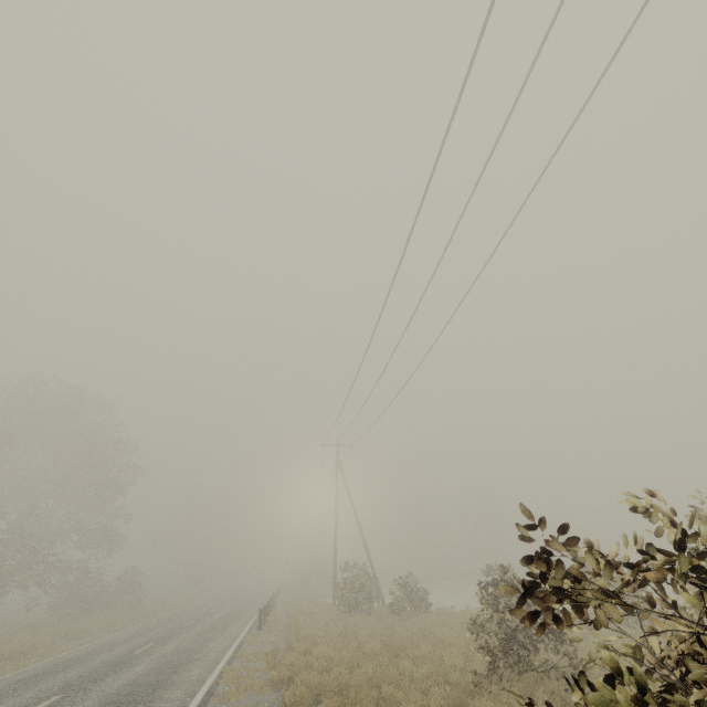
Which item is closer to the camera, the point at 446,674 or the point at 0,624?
the point at 446,674

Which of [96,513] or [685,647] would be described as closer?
[685,647]

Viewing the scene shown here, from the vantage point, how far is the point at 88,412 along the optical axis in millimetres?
33594

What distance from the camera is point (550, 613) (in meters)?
2.58

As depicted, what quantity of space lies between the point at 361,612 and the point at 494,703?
51.1 ft

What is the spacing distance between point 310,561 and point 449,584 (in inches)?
726

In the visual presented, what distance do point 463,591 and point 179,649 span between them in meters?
33.1

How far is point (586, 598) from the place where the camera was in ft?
8.50

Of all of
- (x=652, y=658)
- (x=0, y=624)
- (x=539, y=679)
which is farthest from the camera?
(x=0, y=624)

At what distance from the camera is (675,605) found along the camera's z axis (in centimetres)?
299

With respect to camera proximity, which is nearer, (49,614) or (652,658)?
(652,658)

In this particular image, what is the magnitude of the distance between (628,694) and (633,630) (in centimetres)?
1382

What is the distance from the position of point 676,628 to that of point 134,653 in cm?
1813

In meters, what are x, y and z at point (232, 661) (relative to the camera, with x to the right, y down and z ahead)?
(-4.31, 10.95, 12.59)

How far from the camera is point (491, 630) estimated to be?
8359 mm

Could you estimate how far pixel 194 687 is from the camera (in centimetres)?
953

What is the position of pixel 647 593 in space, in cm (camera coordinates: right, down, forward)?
(254, 207, 305)

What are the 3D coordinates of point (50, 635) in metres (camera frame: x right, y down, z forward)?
(-15.67, 14.58, 18.27)

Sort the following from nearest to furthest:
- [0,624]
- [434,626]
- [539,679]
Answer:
[539,679] < [434,626] < [0,624]
